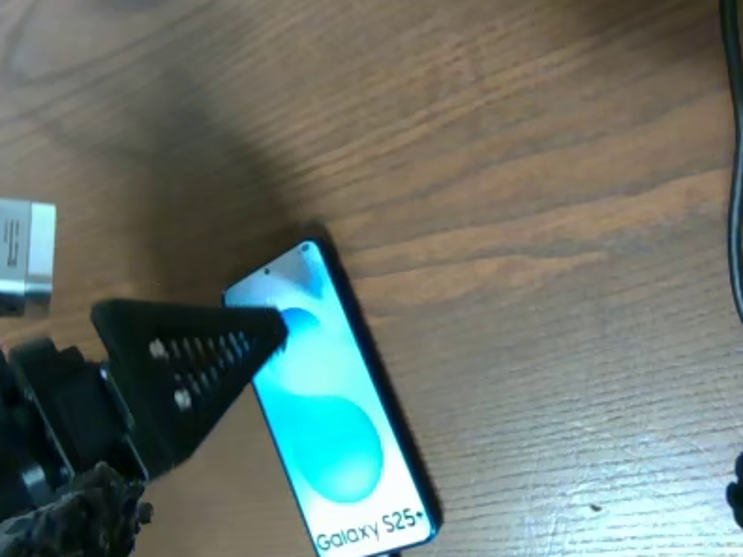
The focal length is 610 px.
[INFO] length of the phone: 15.6 cm
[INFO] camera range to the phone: 30.3 cm
